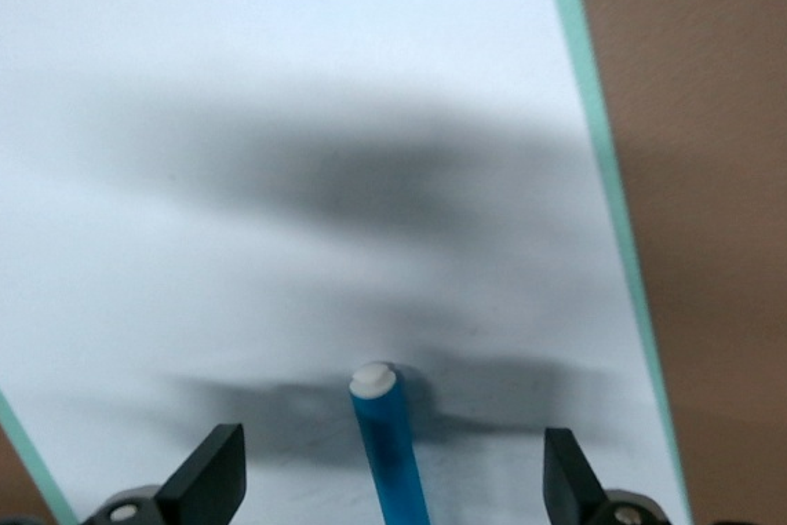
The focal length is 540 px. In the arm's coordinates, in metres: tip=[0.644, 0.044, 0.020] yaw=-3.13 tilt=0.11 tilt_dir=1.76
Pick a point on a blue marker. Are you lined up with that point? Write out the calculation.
Blue marker: at (394, 469)
Going straight down, the gripper lands at: (400, 429)
Error right in the picture ≈ -0.002 m
Error up in the picture ≈ -0.015 m
Picture right, in the arm's axes = (cos(yaw), sin(yaw)) = (cos(-3.13), sin(-3.13)) = (-1.000, -0.012)
Picture up, in the arm's axes = (-sin(yaw), cos(yaw)) = (0.012, -1.000)
Move = error right × picture right + error up × picture up = -0.002 × (-1.000, -0.012) + (-0.015) × (0.012, -1.000) = (0.002, 0.015) m
New position = tip + move = (0.644, 0.044) + (0.002, 0.015) = (0.646, 0.059) m
Length of the move = √(0.002² + 0.015²) = 0.015 m
Lined up (within 0.02 m)? 0.015 < 0.02, so yes
